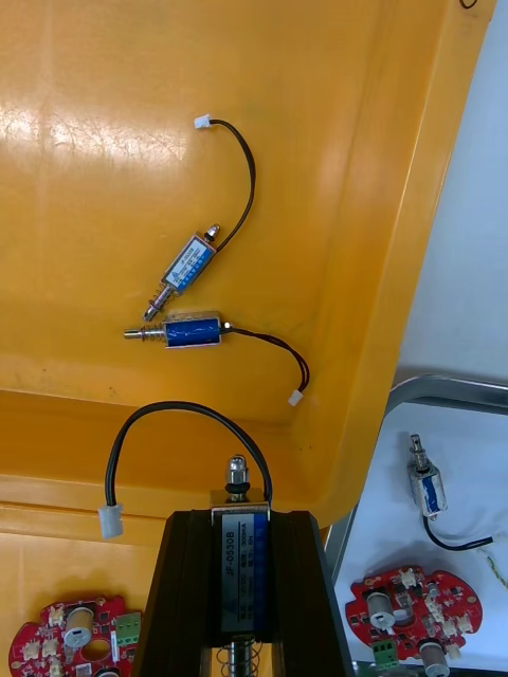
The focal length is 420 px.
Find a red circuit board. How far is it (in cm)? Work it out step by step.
Position in the image: (452, 607)
Edges: (350, 626), (476, 596)
Span in the image = √((476 − 350)² + (626 − 596)²) = 130 px
True span ≈ 9.0 cm
Depth = focal length × true span / span in the image = 420 × 9.0 / 130 = 29.1 cm
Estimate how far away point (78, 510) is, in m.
0.185
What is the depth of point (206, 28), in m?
0.192
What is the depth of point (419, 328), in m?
0.239
